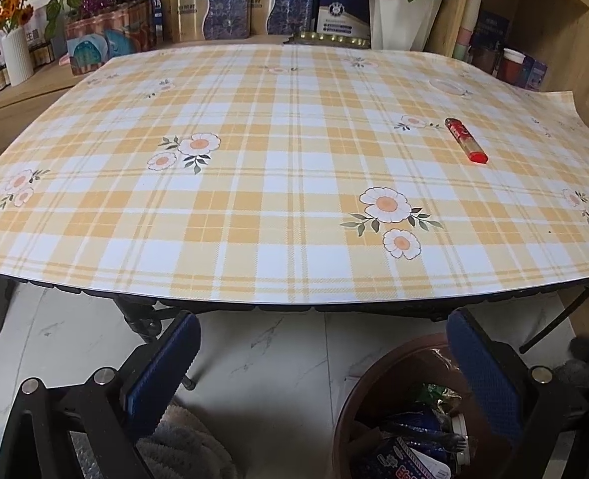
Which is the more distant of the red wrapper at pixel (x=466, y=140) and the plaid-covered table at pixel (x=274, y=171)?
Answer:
red wrapper
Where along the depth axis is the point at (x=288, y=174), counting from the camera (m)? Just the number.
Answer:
0.241
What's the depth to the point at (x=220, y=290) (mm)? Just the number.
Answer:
168
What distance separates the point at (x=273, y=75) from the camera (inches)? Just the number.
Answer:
15.6
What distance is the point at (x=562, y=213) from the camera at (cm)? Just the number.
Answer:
23.6
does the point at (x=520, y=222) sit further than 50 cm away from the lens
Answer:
Nope.
